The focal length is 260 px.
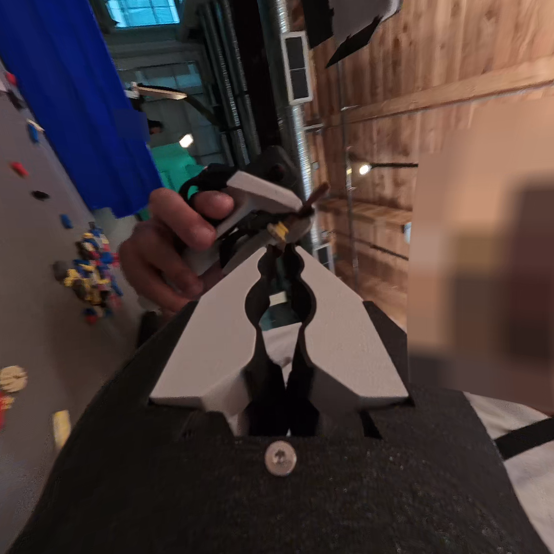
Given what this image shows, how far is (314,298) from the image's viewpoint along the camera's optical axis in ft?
0.32

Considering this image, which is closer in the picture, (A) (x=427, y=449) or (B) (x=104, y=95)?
(A) (x=427, y=449)

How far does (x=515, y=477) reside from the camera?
8.11 inches

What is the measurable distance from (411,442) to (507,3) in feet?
10.15

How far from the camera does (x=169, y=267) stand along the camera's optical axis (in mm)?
192

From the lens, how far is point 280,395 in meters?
0.22

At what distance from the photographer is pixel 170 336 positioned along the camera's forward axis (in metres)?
0.08

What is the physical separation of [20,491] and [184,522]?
0.13 m

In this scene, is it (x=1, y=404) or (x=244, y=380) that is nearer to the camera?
(x=244, y=380)

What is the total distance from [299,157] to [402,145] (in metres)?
1.34

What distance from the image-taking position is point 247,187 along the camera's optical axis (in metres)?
0.15

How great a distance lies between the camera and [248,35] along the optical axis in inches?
171.96

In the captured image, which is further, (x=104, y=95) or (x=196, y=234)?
(x=104, y=95)

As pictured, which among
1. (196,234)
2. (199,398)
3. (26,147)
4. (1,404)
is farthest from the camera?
(26,147)

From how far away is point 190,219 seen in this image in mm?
156

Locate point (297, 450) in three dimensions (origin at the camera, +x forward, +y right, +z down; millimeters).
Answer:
(51, 4, 34)

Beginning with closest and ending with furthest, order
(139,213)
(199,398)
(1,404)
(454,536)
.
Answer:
(454,536) < (199,398) < (1,404) < (139,213)

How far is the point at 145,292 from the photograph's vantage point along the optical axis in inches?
7.95

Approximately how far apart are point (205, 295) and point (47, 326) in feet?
0.48

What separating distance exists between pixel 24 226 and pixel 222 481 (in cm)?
24.5

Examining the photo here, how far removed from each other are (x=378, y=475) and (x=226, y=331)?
0.05 metres

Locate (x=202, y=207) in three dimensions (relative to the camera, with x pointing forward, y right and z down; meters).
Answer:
(0.161, -0.046, -0.043)

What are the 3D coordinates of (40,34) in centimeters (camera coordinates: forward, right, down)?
(27.8, -24.7, -25.3)
